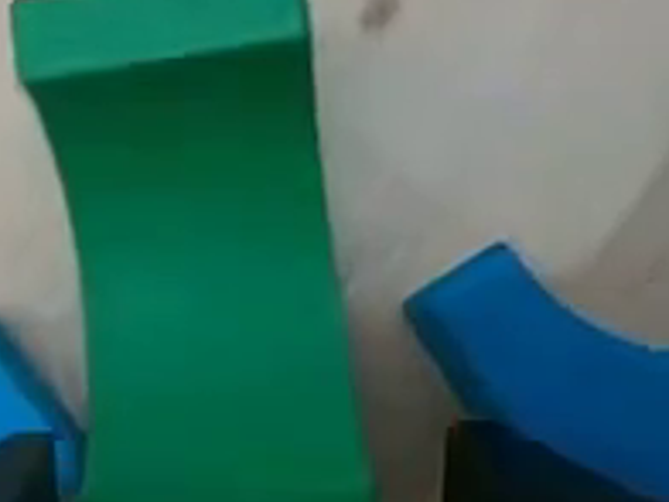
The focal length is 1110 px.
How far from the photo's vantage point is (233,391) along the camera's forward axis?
11.1 centimetres

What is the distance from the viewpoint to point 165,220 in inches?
4.49

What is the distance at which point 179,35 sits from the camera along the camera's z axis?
0.11 metres

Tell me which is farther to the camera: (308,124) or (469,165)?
(469,165)

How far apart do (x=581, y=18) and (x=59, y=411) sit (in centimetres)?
7.7

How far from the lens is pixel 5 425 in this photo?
0.12m

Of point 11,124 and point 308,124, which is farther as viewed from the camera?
point 11,124

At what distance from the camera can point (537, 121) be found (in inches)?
5.41

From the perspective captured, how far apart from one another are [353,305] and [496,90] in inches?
1.21

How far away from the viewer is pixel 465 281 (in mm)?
108

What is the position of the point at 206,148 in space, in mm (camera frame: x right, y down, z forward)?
(-13, -10, 113)

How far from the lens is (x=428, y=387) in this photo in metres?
0.13

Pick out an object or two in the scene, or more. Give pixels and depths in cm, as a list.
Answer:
- green arched wooden block [199,274]: 11.4 cm

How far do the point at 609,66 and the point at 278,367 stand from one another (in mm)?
57

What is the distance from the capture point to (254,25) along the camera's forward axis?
10.6cm

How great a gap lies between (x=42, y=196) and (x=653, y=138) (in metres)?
0.07

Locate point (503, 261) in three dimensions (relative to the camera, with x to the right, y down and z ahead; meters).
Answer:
(0.015, 0.001, 0.108)
